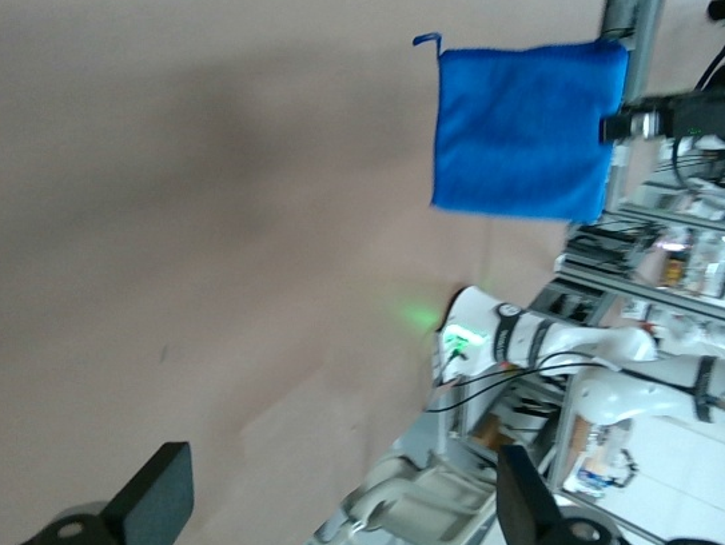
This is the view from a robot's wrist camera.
the towel at 528,128 camera depth (millimetres):
438
point 482,80 camera depth (millimetres):
445
point 23,154 camera depth (millimetres):
420
point 226,313 camera depth (millimetres):
630
point 211,311 camera depth (millimetres):
611
